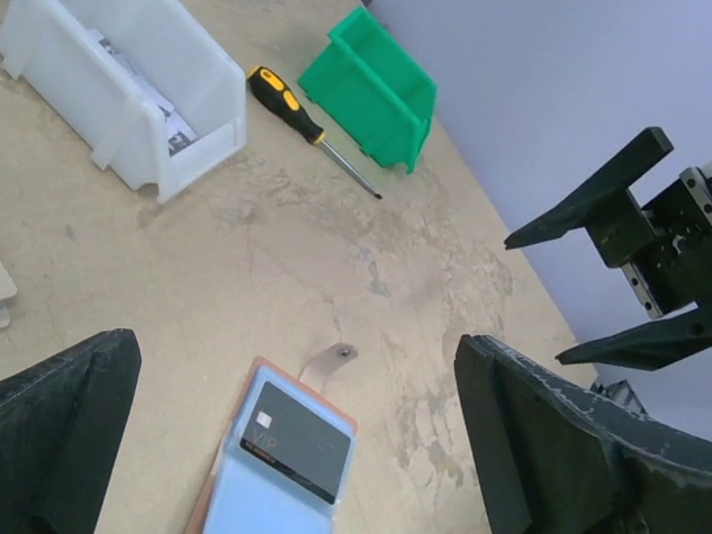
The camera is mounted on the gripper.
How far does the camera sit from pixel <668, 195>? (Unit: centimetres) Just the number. 39.6
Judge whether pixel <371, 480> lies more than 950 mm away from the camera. no
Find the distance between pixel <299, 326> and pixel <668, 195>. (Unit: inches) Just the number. 11.5
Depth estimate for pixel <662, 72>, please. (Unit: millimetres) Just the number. 736
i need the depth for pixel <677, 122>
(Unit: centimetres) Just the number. 74.0
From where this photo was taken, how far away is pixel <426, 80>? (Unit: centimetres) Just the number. 71.7
